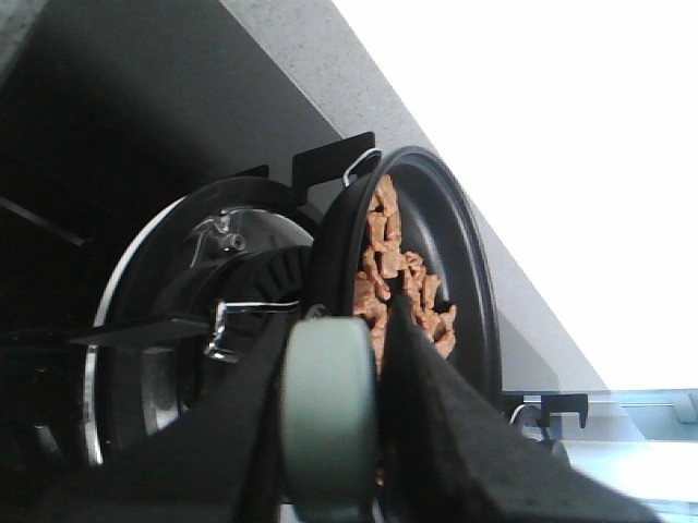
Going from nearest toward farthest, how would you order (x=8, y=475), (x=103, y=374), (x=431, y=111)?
(x=8, y=475)
(x=103, y=374)
(x=431, y=111)

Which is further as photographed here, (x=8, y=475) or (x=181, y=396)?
(x=181, y=396)

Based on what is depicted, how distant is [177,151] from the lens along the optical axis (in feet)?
0.788

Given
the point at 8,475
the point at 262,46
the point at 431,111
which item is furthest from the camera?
the point at 431,111

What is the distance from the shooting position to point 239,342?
0.169m

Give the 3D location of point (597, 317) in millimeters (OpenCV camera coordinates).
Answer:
(373, 121, 814)

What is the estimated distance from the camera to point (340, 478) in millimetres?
86

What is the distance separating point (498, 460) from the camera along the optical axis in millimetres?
68

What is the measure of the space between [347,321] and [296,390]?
1.8 cm

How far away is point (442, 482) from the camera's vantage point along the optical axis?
0.068 m

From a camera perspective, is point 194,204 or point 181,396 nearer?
point 181,396

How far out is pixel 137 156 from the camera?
0.731 ft

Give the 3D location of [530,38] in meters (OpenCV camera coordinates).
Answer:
(0.132, -0.145, 0.393)

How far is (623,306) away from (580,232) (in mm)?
227

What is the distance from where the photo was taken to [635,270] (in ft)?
2.209

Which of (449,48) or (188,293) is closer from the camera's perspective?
(188,293)

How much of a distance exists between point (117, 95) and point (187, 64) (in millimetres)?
47

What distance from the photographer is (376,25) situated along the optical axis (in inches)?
15.87

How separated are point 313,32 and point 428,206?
0.164m

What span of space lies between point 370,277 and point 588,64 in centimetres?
29.0

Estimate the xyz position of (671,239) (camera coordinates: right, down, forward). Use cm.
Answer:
(35.8, 0.2, 60.1)

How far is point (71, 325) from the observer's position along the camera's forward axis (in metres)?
0.185

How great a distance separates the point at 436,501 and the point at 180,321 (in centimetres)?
9.9
